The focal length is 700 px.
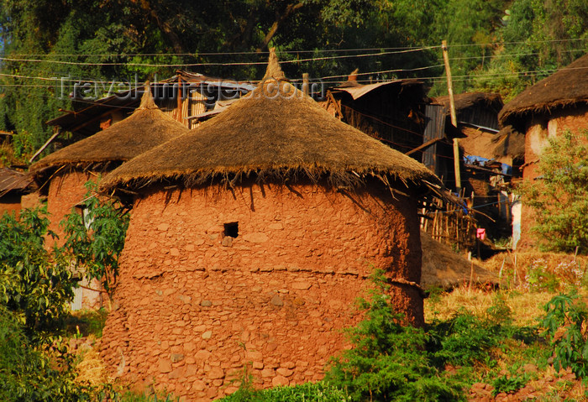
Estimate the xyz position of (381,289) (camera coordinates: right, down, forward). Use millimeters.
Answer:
(1309, 1316, 10438)

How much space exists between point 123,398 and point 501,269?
11.2 m

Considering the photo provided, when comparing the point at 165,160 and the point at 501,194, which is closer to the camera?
the point at 165,160

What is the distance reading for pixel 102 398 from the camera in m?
9.31

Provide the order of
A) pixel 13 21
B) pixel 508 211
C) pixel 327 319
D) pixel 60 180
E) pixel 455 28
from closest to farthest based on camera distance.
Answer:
pixel 327 319
pixel 60 180
pixel 508 211
pixel 13 21
pixel 455 28

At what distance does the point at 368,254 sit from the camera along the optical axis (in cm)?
1046

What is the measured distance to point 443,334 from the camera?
11.9m

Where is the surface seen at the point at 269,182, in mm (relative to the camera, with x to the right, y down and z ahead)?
(-372, -277, 10500)

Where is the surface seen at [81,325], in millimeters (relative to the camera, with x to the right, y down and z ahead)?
(-4274, 2496, 14047)

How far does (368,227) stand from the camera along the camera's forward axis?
10.5 m

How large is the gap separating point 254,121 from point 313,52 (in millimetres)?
19963

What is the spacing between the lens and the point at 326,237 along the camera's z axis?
10.4 meters

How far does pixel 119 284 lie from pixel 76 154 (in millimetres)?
6140

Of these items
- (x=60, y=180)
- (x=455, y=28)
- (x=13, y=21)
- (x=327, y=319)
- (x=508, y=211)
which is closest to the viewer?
(x=327, y=319)

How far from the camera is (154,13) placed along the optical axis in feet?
90.8

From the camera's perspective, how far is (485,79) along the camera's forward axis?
33.2 m

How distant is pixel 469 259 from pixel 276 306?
35.1ft

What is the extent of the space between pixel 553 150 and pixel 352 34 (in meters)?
15.9

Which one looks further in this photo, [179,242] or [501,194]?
[501,194]

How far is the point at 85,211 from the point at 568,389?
12.1 m

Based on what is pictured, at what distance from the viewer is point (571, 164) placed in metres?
18.8

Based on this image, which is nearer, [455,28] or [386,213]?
[386,213]

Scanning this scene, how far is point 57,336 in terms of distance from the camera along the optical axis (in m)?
9.41
